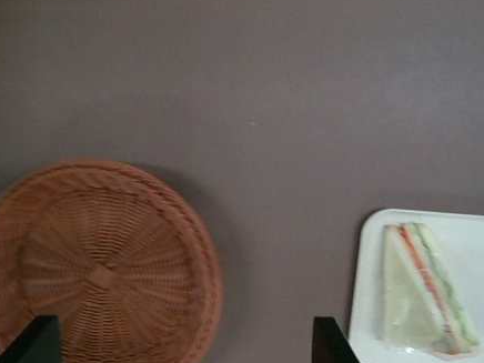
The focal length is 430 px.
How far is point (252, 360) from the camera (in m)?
0.547
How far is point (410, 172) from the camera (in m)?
0.505
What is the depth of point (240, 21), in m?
0.494
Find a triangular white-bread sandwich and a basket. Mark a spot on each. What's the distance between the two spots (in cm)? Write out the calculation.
Triangular white-bread sandwich: at (426, 318), depth: about 52.2 cm
Basket: at (89, 242), depth: about 52.8 cm
Difference in the image plane: about 42.3 cm
Depth difference = 52.8 - 52.2 = 0.6 cm
Distance = sqrt(difference in the image plane^2 + depth difference^2) = sqrt(42.3^2 + 0.6^2) = 42.3 cm
